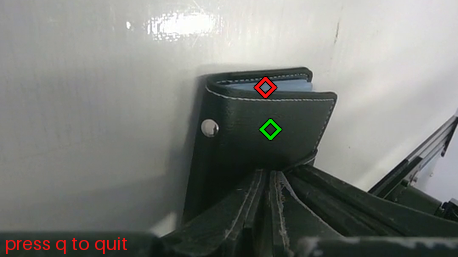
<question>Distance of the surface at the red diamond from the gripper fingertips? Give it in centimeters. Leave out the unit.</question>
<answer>3.9</answer>
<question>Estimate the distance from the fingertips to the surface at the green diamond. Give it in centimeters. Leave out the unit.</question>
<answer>2.3</answer>
